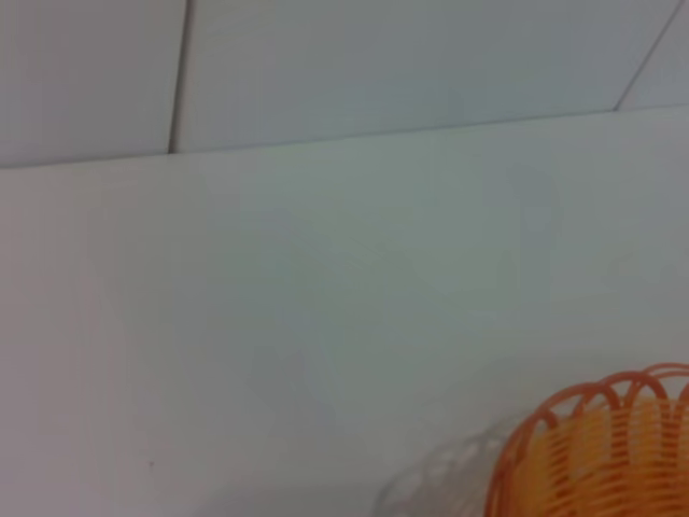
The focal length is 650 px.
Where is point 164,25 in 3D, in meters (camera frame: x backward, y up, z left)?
(-0.292, 0.105, 0.076)

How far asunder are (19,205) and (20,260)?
35 millimetres

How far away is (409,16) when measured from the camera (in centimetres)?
35.9

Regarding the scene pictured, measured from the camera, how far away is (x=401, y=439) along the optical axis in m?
0.26

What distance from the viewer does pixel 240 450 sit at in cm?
23.5

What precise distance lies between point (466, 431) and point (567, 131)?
31.8 centimetres

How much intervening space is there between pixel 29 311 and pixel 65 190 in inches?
3.03

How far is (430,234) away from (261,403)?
0.503 ft

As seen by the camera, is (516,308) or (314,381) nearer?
(314,381)

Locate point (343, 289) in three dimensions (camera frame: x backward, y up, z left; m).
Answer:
(-0.311, -0.013, -0.003)

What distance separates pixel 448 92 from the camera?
0.42m

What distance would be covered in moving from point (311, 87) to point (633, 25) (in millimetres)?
258

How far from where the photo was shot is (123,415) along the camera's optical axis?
23.3 centimetres

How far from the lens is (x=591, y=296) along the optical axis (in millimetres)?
359

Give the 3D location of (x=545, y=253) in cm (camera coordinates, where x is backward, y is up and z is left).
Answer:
(-37.7, 0.5, -11.9)

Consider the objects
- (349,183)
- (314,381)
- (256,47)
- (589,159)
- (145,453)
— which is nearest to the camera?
(145,453)

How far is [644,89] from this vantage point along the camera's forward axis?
0.55 meters

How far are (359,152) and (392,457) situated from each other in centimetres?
21.0

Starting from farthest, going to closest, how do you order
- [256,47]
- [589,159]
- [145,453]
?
[589,159], [256,47], [145,453]

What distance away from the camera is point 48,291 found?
26.5 centimetres

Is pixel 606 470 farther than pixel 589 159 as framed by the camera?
No

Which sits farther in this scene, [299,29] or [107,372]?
[299,29]

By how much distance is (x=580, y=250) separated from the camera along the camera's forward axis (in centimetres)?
39.0
